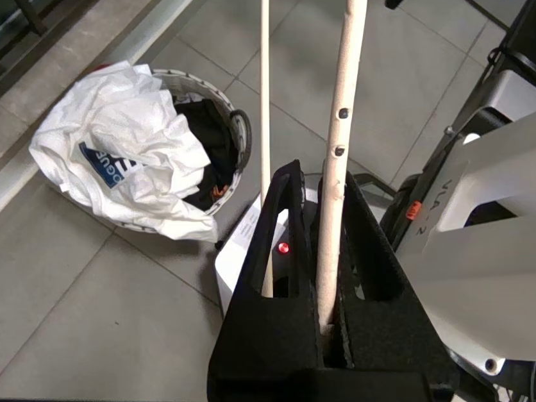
width of the white garment at <111, 121> in scene (centimetres) ... 27.5
depth to the white garment at <111, 121> (centimetres) ... 83.8
